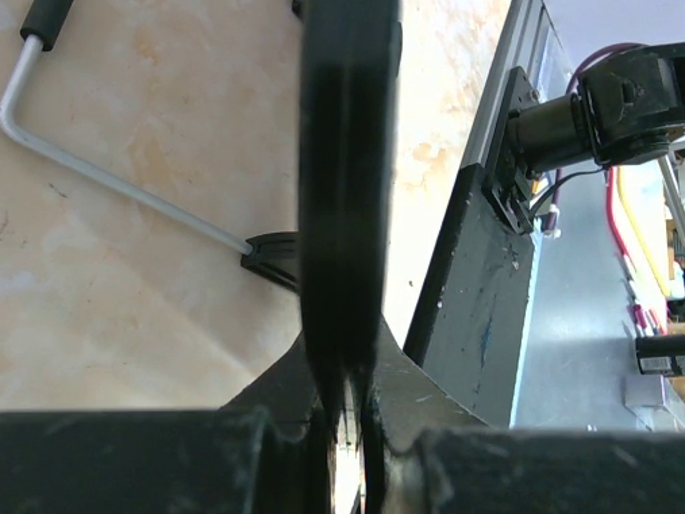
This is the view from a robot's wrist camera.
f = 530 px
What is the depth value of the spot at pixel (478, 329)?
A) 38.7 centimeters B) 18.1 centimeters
A)
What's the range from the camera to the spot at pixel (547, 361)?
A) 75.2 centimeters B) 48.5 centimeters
B)
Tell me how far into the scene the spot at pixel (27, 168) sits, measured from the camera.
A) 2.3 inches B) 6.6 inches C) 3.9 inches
B)
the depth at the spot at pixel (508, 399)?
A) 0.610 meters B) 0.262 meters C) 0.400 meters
C)
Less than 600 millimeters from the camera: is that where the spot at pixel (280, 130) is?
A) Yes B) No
A)
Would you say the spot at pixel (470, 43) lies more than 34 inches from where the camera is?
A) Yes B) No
B)
